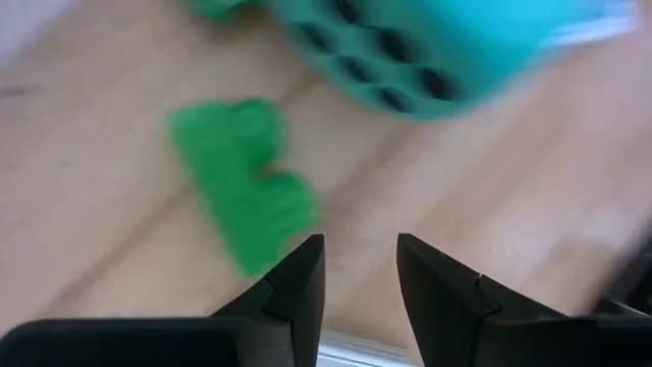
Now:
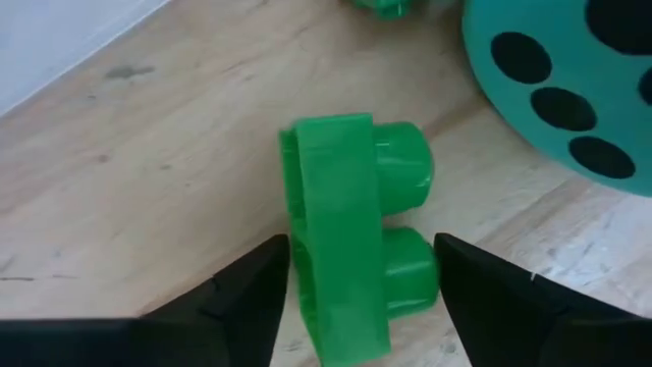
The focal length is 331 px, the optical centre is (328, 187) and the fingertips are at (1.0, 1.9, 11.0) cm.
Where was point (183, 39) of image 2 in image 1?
[61, 58]
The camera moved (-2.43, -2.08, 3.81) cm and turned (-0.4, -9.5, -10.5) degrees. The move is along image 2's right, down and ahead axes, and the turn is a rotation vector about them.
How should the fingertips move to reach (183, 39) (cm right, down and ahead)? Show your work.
Match in image 1: (61, 58)
Lens distortion: small, but the shift is too small to rely on once the turn is undone
Estimated depth ≈ 10.1 cm
Right of the camera = (x - centre x) · depth / focal length = (183 - 328) · 10.1 / 331 = -4.4 cm
Down from the camera = (y - centre y) · depth / focal length = (39 - 187) · 10.1 / 331 = -4.5 cm
From the fingertips = (right, down, depth) - fingertips = (-4.4, -4.5, 10.1) - (1.0, 1.9, 11.0) = (-5.4, -6.4, -0.9) cm
Between the fingers? no
